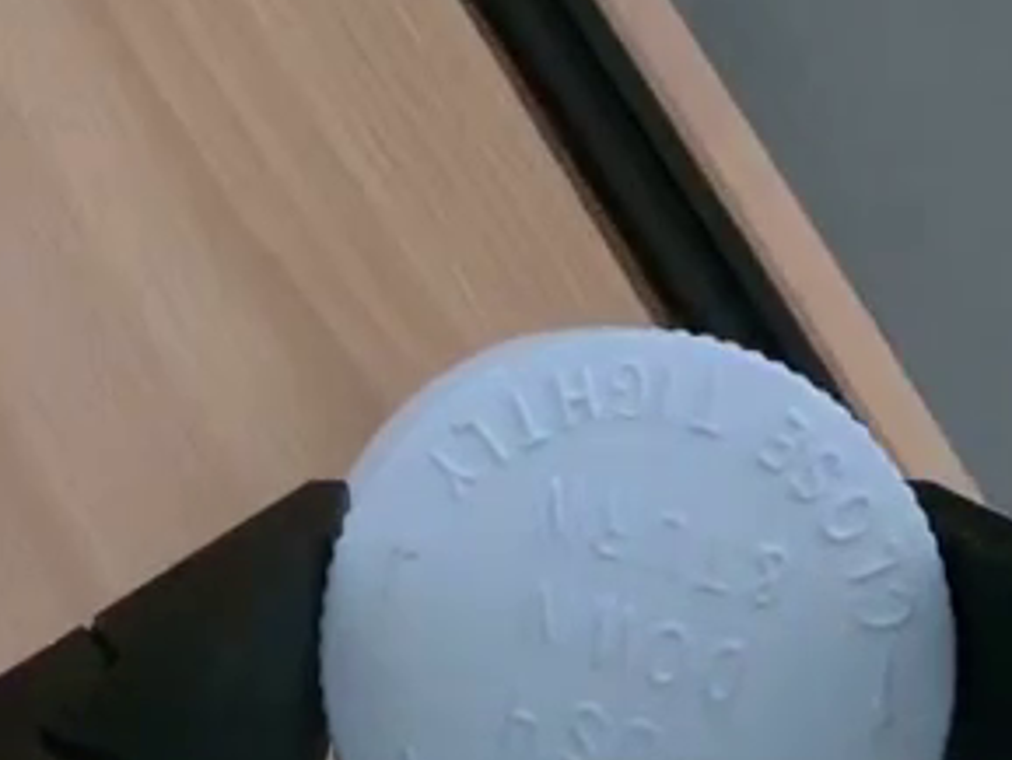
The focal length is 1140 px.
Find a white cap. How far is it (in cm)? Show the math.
Position in the image: (639, 618)
Opposite edges: (323, 640), (950, 640)
Size in the image = 950 - 323 = 627 px
True size ~ 4.8 cm
Distance = focal length * true size / size in the image = 1140 * 4.8 / 627 = 8.7 cm
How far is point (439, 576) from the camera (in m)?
0.085
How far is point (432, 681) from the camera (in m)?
0.083
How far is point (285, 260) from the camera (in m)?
0.220
